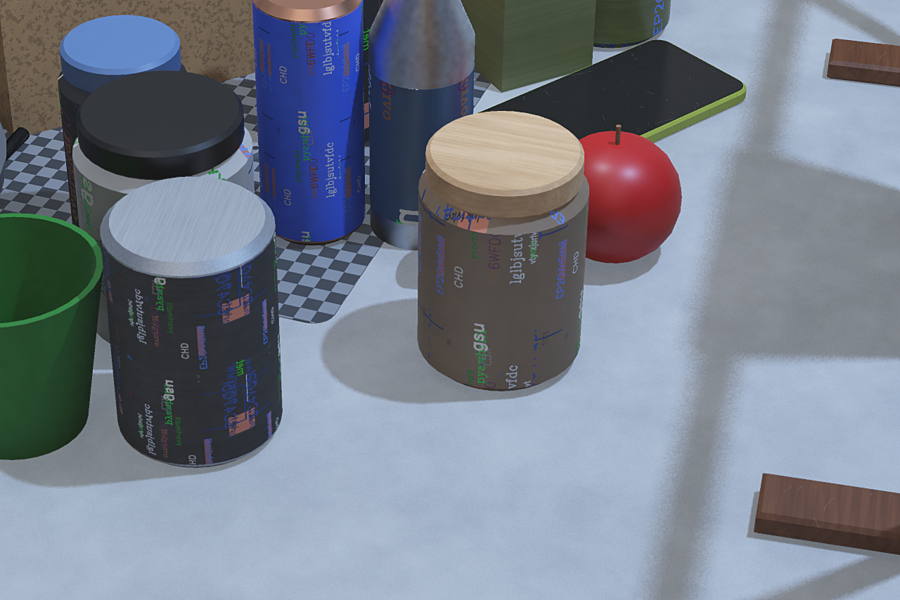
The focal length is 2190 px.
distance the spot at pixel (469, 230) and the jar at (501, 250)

approximately 17 millimeters

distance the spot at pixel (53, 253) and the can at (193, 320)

approximately 102 millimeters

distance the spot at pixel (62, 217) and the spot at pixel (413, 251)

approximately 183 millimeters

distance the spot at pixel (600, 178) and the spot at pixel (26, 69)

approximately 323 millimeters

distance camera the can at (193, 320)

approximately 913 millimeters

